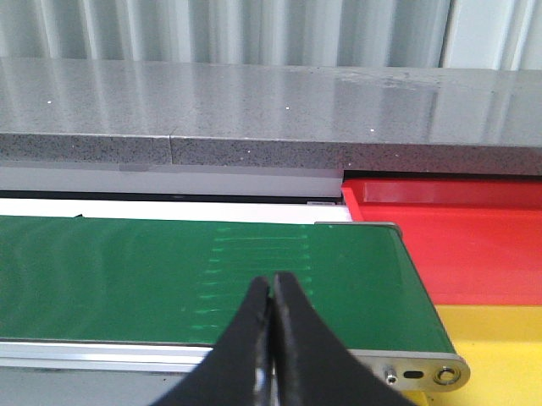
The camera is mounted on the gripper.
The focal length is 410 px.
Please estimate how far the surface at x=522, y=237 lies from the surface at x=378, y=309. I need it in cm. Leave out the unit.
30.1
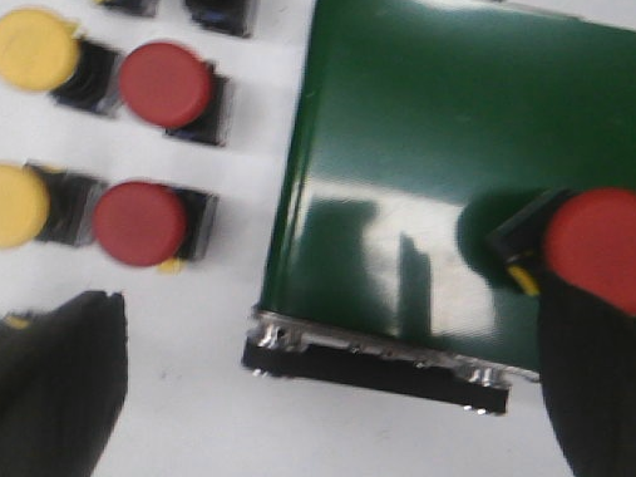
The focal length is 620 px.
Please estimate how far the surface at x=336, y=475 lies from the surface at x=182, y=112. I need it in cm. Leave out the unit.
20.1
